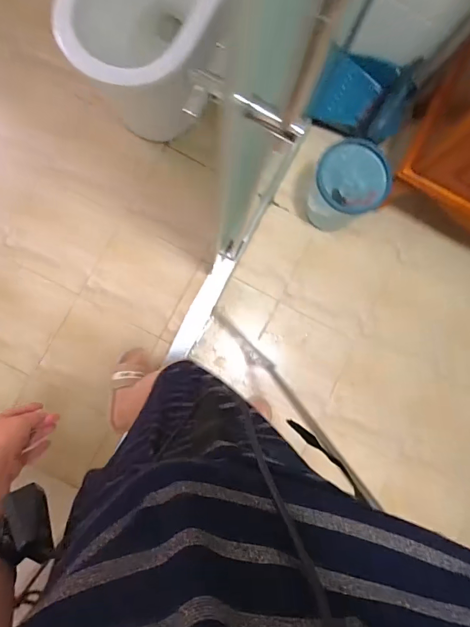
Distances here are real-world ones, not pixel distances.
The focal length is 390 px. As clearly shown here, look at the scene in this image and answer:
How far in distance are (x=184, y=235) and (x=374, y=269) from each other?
26.52 inches

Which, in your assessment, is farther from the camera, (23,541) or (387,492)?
(387,492)

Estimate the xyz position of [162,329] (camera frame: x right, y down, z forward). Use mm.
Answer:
(-243, 55, 1293)

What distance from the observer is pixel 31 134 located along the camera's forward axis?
50.79 inches

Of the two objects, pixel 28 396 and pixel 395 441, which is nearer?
pixel 28 396

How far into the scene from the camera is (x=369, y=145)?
110.9cm

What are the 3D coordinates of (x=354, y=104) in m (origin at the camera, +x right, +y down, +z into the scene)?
(0.408, -0.716, 1.322)

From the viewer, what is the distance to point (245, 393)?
4.254 ft

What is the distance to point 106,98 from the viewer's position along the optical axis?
1.300 m

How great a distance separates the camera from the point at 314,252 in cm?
135.6

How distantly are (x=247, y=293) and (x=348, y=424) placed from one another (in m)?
0.566

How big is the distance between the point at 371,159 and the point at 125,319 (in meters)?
0.906

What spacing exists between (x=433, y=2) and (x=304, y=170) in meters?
0.578

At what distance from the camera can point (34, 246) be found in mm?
1291

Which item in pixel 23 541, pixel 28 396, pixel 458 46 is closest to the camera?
pixel 23 541

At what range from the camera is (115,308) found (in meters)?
1.294

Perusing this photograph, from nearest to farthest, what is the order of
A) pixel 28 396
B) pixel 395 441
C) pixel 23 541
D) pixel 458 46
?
pixel 23 541 < pixel 458 46 < pixel 28 396 < pixel 395 441

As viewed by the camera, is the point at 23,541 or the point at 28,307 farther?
the point at 28,307

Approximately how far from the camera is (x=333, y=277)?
1.360 meters

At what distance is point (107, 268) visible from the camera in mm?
1325

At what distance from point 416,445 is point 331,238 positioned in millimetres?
788

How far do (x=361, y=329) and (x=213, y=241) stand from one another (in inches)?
23.88

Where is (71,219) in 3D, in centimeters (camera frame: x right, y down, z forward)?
(-55.7, -32.0, 131.8)
